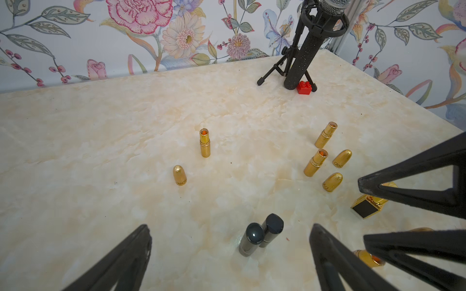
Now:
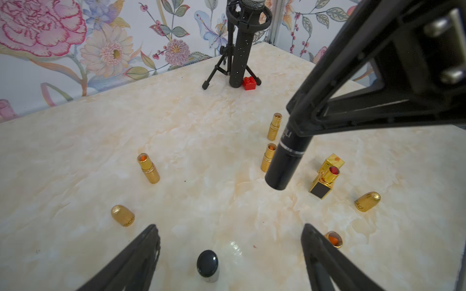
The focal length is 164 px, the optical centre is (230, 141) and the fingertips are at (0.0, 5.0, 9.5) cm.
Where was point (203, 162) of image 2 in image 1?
[249, 151]
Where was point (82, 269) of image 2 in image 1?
[144, 206]
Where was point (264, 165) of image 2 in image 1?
[309, 169]
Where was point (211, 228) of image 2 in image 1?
[249, 209]
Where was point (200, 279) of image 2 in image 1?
[236, 248]
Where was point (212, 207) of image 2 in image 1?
[252, 192]
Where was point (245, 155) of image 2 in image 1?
[290, 155]
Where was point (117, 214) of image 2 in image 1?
[177, 173]
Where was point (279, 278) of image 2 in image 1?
[306, 275]
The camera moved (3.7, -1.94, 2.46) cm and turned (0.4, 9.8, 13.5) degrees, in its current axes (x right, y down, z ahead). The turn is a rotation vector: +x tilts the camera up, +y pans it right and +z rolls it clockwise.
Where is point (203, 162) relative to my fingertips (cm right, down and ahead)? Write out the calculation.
Same point in image 1: (249, 151)
Lens distortion: small
With the camera's turn undone = (249, 151) rotated by (-0.4, -9.8, -13.5) degrees = (223, 151)
Parallax in x = 223 - 203 = 20 px
Pixels from centre = 223 - 230 = -7 px
Depth = (focal length × move right - pixels from centre × move ahead) / parallax = (164 × 3.7 - (-7) × 2.46) / 20 = (606.8 - (-17.22)) / 20 = 624.02 / 20 = 31.2 cm
Right of the camera ≈ -5.1 cm
Down from the camera ≈ 3.8 cm
From the fingertips = (right, down, depth) - fingertips = (-5.1, 3.8, 31.2) - (0.0, 5.0, 9.5) = (-5.1, -1.2, 21.7) cm
Between the fingers? no
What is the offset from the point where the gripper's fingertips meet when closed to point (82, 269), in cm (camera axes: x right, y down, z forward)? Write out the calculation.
Same point in image 1: (144, 206)
Lens distortion: small
With the camera's turn undone = (144, 206) rotated by (-0.4, -9.8, -13.5) degrees = (125, 238)
Parallax in x = 125 - 82 = 43 px
Pixels from centre = 125 - 230 = -105 px
Depth = (focal length × move right - pixels from centre × move ahead) / parallax = (164 × 3.7 - (-105) × 2.46) / 43 = (606.8 - (-258.3)) / 43 = 865.1 / 43 = 20.1 cm
Right of the camera ≈ -18.3 cm
Down from the camera ≈ 14.8 cm
From the fingertips = (right, down, depth) - fingertips = (-18.3, 14.8, 20.1) - (0.0, 5.0, 9.5) = (-18.3, 9.8, 10.6) cm
Between the fingers? no
